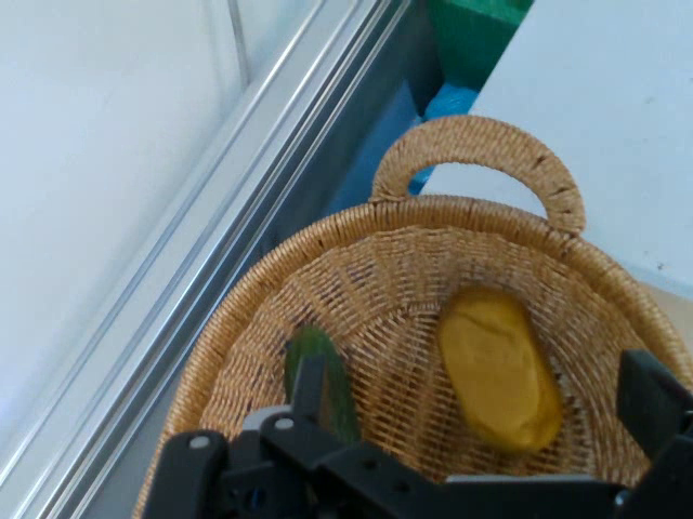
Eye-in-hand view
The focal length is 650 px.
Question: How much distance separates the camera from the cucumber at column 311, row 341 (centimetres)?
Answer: It's roughly 38.1 cm from the lens.

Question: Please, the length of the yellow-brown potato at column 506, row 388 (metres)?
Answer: Around 0.088 m long.

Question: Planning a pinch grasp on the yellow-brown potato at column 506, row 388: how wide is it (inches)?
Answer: It's about 1.8 in across.

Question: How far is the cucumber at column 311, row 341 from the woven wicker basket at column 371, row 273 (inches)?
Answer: Approximately 2.2 in.

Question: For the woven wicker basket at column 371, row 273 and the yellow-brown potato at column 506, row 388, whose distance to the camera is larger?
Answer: The farther one is the woven wicker basket.

